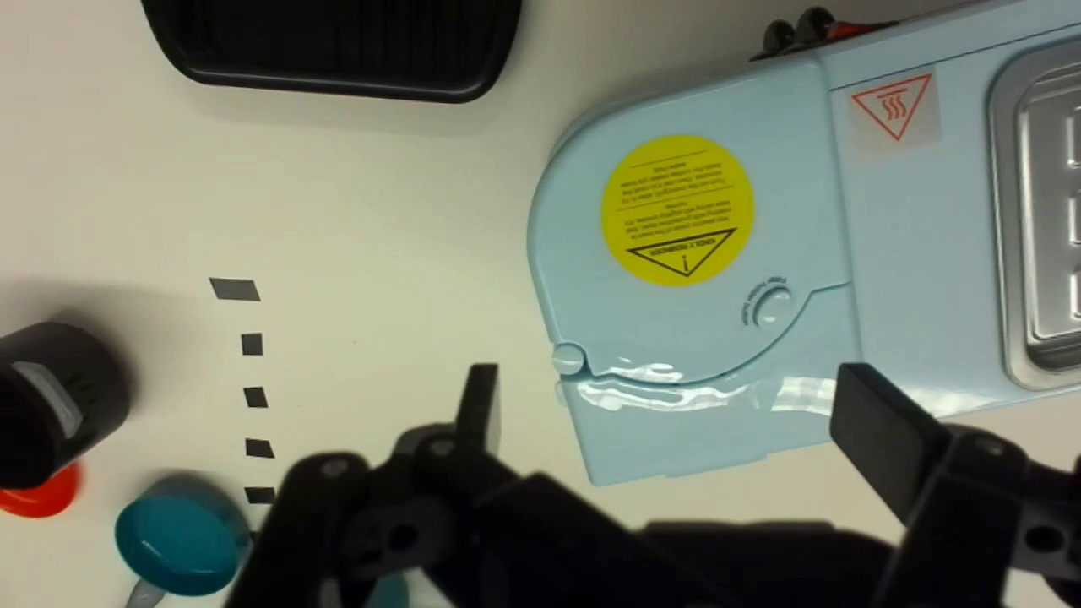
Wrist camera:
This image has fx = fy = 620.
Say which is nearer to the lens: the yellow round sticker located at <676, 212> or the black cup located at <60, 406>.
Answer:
The yellow round sticker, by the look of it.
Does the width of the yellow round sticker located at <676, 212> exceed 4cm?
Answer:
Yes
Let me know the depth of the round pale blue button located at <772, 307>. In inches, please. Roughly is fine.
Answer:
The camera is 11in from the round pale blue button located at <772, 307>.
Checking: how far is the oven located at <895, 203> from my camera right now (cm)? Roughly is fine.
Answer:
Somewhere near 26cm.
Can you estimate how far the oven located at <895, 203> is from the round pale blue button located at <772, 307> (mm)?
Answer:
It's about 66mm.
